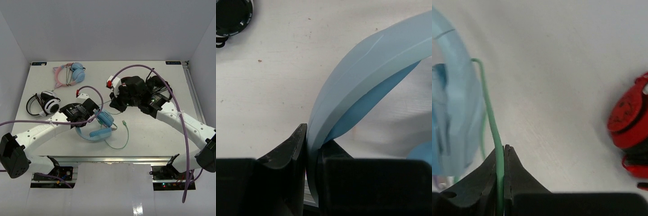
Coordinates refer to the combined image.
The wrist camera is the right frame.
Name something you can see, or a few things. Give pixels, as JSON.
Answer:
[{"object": "pale-green cable", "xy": [489, 114]}]

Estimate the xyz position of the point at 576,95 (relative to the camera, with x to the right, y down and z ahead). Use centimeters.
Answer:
(5.5, -1.8, 36.9)

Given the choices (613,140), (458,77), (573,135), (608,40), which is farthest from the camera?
(608,40)

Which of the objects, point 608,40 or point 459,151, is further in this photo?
point 608,40

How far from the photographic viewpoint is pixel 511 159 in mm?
115

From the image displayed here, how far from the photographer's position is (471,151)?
0.233 meters

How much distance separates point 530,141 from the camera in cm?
34.9

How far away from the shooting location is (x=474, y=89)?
8.16 inches

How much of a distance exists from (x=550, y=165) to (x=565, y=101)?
0.098 metres

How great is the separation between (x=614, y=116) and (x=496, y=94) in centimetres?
16.8

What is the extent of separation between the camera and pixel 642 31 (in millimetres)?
399

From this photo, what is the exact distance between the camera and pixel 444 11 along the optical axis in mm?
348

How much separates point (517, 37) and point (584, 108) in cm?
14.7

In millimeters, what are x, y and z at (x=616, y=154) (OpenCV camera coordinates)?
(116, 71, 370)

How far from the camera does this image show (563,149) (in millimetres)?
356

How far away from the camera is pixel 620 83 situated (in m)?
0.383

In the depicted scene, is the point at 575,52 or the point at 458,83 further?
the point at 575,52

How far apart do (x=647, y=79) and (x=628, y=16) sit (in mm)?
122
